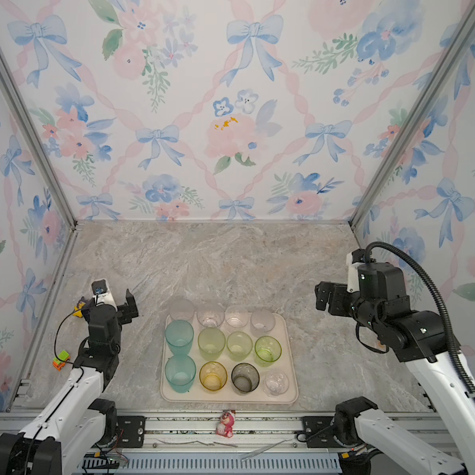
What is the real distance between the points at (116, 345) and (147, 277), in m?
0.405
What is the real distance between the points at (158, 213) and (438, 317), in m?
0.994
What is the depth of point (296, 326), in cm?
95.2
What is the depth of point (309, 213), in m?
1.270
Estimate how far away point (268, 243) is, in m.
1.186
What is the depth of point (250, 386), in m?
0.828
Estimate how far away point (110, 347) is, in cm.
66.0
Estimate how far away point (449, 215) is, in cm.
81.4
